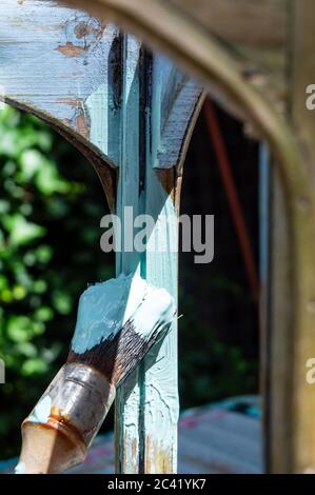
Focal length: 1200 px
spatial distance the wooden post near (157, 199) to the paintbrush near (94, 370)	13.3 cm
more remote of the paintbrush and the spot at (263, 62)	the paintbrush
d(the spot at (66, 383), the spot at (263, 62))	27.6 cm
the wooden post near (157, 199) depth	83.0 cm
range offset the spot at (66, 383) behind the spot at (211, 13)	18.8 cm
